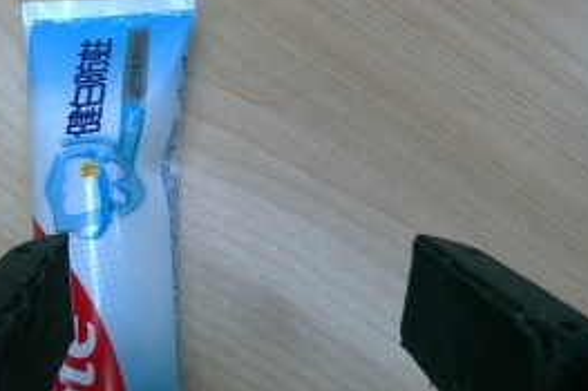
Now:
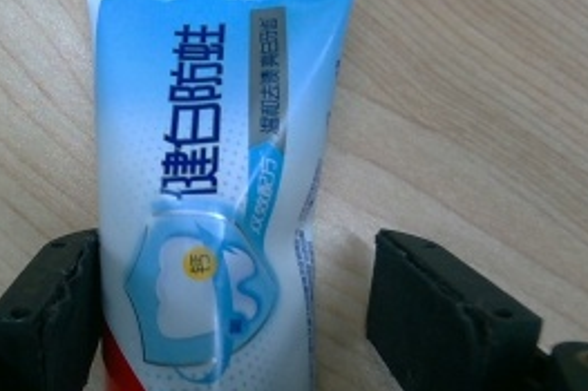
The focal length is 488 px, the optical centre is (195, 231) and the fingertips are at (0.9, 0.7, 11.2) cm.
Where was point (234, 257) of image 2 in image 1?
[111, 167]
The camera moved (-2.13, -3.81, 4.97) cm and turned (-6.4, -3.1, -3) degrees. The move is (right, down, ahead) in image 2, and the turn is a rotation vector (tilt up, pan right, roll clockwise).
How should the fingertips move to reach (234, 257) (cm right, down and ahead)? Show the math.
Match in image 1: (111, 167)
Lens distortion: small
Corrected for the turn = (111, 167) rotated by (6.4, 3.1, 3) degrees = (141, 108)
Parallax in y = 108 - 257 = -149 px
Pixels from centre = 108 - 231 = -123 px
Depth = (focal length * move down - pixels from centre * move ahead) / parallax = (488 * (-3.81) - (-123) * 4.97) / (-149) = (-1859.28 - (-611.31)) / (-149) = -1247.97 / (-149) = 8.4 cm
Right of the camera = (x - centre x) * depth / focal length = (234 - 195) * 8.4 / 488 = 0.7 cm
Down from the camera = (y - centre y) * depth / focal length = (257 - 231) * 8.4 / 488 = 0.4 cm
From the fingertips = (right, down, depth) - fingertips = (0.7, 0.4, 8.4) - (0.9, 0.7, 11.2) = (-0.2, -0.3, -2.8) cm
If I closed now, would that point be between the fingertips? maybe
